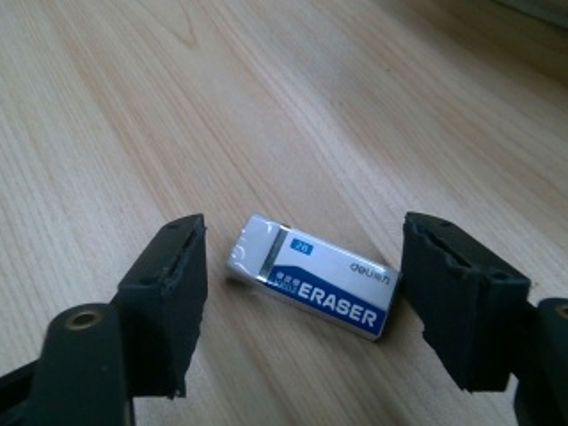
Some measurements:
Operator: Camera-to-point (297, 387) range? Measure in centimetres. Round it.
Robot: roughly 10 centimeters
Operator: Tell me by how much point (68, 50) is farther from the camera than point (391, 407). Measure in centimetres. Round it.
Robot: roughly 5 centimeters
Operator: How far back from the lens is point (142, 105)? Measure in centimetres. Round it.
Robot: roughly 13 centimeters
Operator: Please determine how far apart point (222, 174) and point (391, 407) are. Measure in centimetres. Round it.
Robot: roughly 8 centimeters
